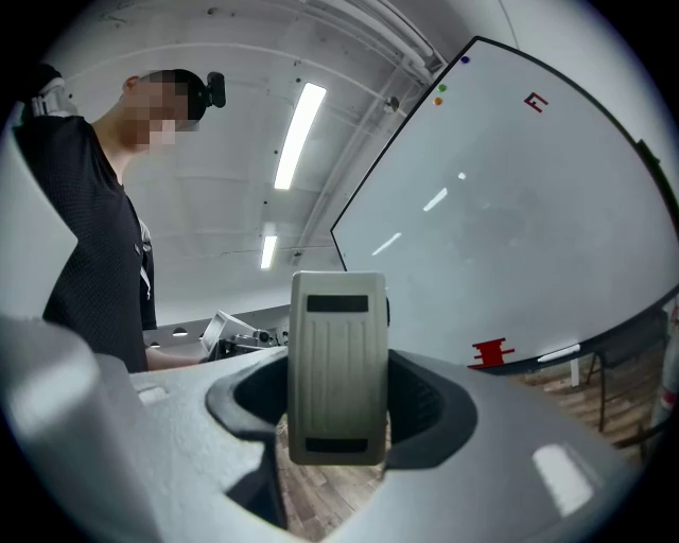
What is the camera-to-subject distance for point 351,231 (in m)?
0.86

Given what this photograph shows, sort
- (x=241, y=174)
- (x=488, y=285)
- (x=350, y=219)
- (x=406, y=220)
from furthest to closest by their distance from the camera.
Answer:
(x=241, y=174) > (x=350, y=219) > (x=406, y=220) > (x=488, y=285)

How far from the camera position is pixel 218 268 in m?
3.93

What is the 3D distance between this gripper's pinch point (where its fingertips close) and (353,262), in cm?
77.7

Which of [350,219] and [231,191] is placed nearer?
[350,219]

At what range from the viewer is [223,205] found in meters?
2.52

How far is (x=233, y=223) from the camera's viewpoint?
9.792 ft

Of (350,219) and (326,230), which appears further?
(326,230)

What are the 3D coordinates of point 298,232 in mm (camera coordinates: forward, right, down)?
(3967, -1064, -972)

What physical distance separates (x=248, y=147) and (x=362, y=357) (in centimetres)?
294.9

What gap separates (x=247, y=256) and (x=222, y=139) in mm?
3086

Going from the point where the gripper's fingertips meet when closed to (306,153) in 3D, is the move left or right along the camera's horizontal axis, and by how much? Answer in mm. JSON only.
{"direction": "left", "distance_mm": 536}

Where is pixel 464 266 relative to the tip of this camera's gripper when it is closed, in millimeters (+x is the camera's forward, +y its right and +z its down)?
(302, 375, -65)

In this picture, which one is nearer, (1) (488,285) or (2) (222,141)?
(1) (488,285)

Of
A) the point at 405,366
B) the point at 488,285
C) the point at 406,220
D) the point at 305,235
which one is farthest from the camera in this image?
the point at 305,235

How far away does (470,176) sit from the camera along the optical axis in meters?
0.34

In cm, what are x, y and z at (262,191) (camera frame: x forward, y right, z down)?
(262.4, -143.7, -147.0)

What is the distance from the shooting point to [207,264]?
3613 millimetres

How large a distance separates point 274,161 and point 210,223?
73.26 inches

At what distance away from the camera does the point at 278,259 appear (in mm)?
4655

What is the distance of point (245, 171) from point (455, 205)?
117.08 inches

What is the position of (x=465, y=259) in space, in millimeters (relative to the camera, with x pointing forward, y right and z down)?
(403, 368, -34)

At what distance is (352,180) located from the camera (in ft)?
9.40

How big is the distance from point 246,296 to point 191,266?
1702 millimetres

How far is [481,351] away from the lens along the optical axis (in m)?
0.36

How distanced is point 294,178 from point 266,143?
0.75m

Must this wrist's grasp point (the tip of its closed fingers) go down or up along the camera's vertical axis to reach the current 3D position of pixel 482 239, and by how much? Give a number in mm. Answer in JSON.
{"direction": "up", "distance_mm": 140}
